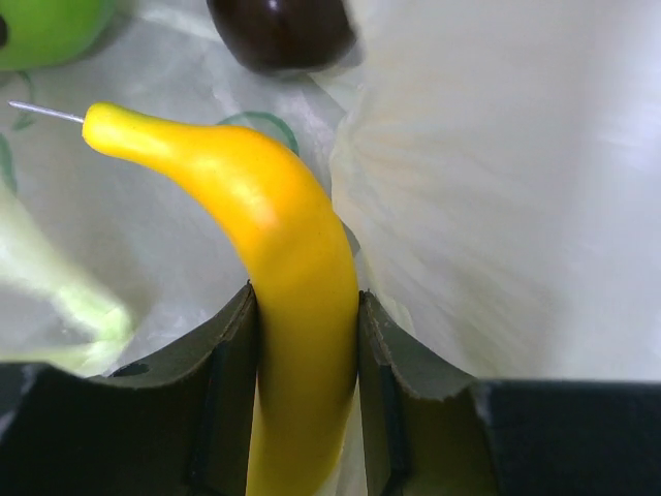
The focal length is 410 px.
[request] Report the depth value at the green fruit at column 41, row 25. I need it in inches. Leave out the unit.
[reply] 6.5
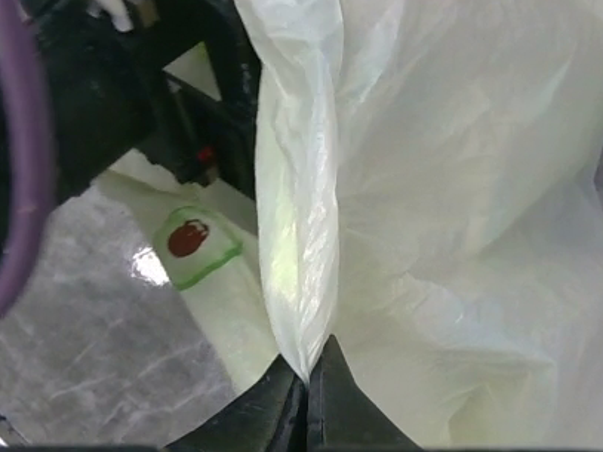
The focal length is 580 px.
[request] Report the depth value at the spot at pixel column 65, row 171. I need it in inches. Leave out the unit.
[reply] 8.7
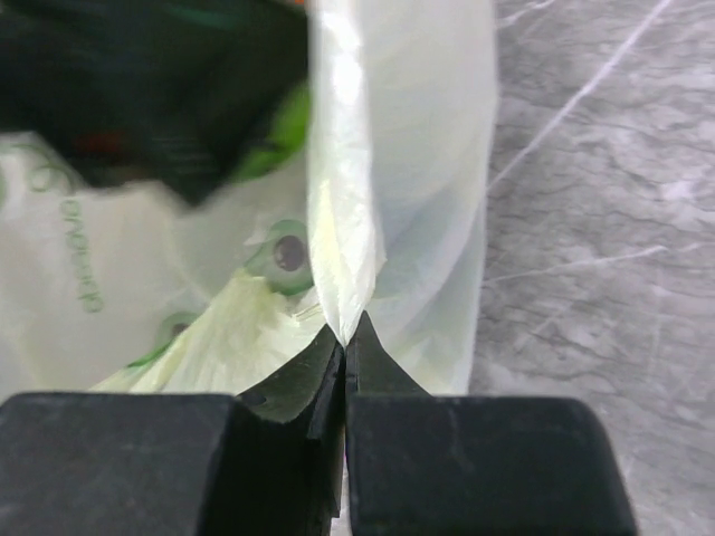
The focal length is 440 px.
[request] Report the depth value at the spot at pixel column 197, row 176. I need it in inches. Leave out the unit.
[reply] 4.8
